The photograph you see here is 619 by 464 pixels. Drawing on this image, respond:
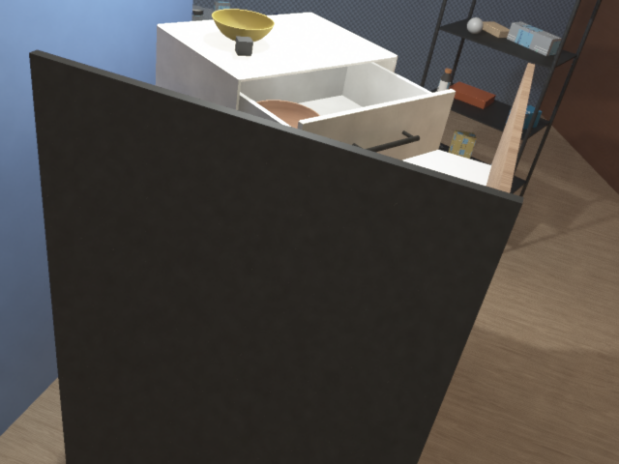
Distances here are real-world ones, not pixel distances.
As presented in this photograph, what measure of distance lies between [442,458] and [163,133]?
1.507m

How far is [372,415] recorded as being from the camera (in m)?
1.183

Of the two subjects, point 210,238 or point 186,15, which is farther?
point 186,15

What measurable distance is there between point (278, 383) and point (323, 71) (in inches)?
27.73

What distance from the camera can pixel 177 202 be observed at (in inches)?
42.97

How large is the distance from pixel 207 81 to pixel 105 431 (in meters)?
0.855

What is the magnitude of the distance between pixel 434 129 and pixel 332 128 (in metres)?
0.307

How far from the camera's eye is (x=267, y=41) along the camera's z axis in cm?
135.7

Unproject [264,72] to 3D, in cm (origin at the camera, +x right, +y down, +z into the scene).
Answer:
(-8.4, -29.8, 120.4)

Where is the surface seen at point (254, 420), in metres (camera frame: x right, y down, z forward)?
(-0.111, 0.382, 1.305)

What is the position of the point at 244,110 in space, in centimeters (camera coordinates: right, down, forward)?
(-12.1, -22.5, 118.9)

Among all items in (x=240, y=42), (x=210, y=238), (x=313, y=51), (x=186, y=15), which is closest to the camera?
(x=210, y=238)

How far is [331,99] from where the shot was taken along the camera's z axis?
4.985 feet

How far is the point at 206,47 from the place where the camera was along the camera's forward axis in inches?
49.85

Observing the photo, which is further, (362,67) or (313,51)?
(362,67)

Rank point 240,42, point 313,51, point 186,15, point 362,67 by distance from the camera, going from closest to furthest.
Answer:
point 240,42 < point 313,51 < point 362,67 < point 186,15

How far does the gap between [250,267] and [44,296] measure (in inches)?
39.95

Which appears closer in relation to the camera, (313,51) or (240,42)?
(240,42)

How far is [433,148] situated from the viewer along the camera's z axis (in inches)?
53.84

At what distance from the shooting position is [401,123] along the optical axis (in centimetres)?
124.5

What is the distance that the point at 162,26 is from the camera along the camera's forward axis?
1.329 meters

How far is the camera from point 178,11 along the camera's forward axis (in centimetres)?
206.6

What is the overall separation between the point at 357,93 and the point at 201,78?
413 millimetres
